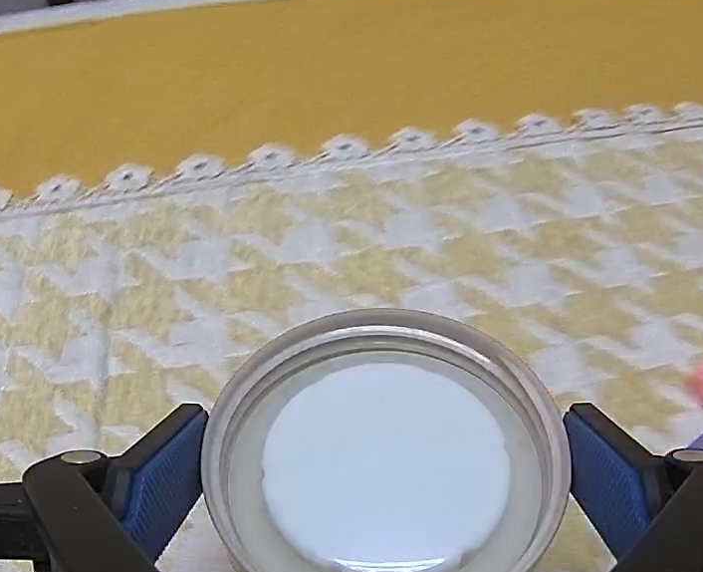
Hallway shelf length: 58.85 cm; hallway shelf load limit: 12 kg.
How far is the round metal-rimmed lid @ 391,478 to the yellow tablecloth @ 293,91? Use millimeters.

approximately 296 mm

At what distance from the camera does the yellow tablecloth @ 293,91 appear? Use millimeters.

approximately 395 mm

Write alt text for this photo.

A gripper with blue pads holds a round, rimmed object with a pale center above yellow and white patterned cloth.

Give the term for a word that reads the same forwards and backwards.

A palindrome

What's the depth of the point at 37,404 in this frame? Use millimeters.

approximately 255 mm

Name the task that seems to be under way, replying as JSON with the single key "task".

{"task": "gripping a round, rimmed object over a cloth-covered surface"}

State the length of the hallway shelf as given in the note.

58.85 cm

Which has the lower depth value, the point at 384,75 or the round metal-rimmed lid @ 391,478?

the round metal-rimmed lid @ 391,478

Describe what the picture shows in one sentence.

Two dark jaws with blue pads grip a round, rimmed object with a whitish middle, over a yellow and white houndstooth-like cloth with a plain mustard-yellow area beyond its scalloped edge.

